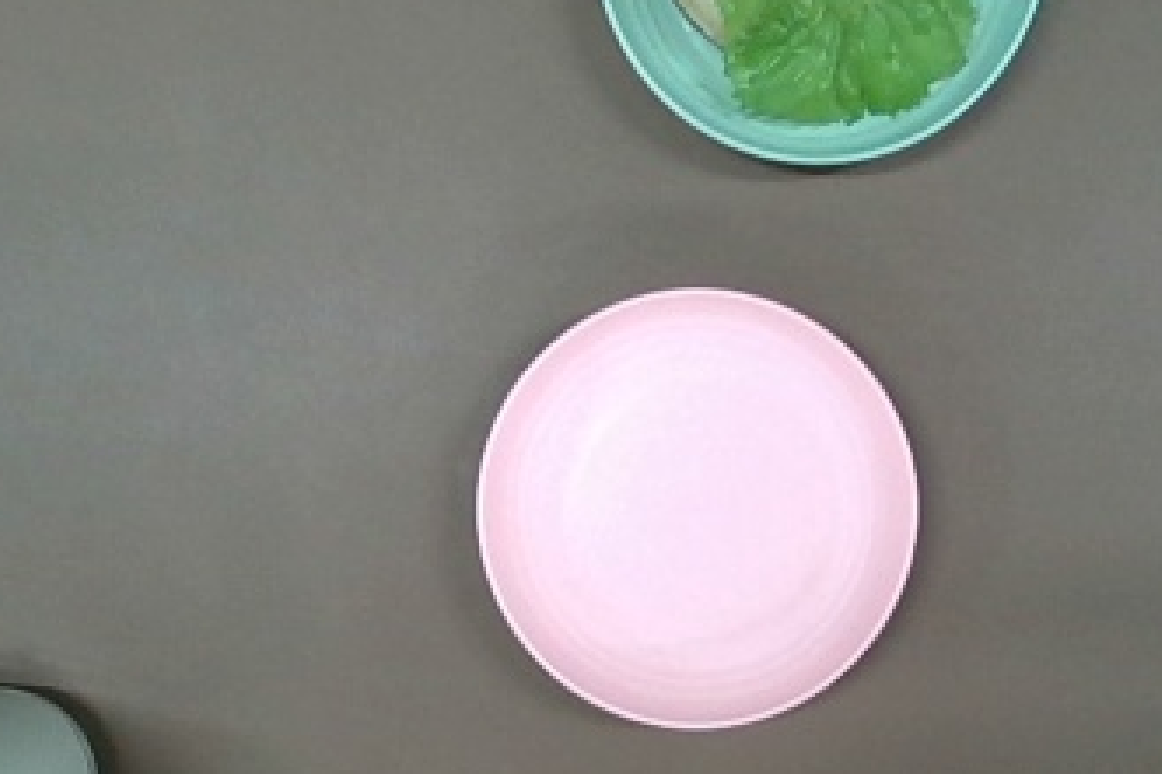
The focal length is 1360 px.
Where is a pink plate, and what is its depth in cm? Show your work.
Pixel: (698, 488)
Edges: (477, 507), (915, 507)
Apparent size = 915 - 477 = 438 px
Physical size ≈ 20.1 cm
Depth = focal length · physical size / apparent size = 1360 · 20.1 / 438 = 62.4 cm
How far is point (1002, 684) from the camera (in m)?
0.65
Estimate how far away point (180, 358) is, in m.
0.63
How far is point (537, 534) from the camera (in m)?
0.63
